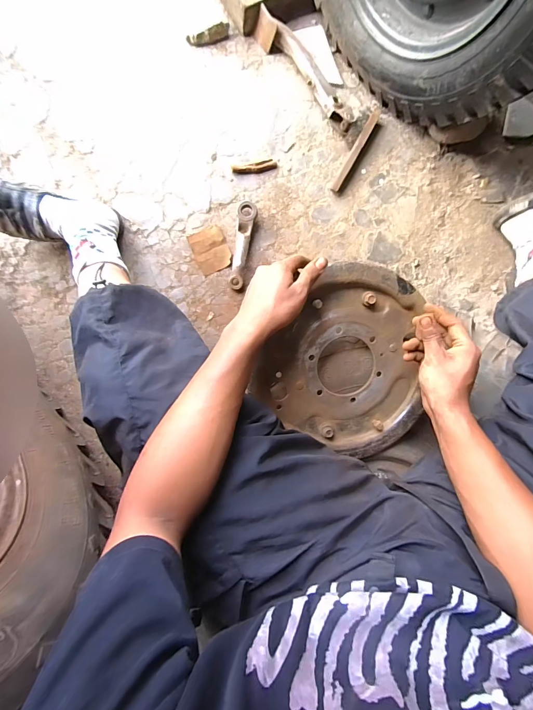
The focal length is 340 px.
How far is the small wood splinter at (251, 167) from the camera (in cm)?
80.3
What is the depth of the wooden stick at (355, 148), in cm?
82.0
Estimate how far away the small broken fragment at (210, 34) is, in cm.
81.6
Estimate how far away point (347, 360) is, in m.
0.473
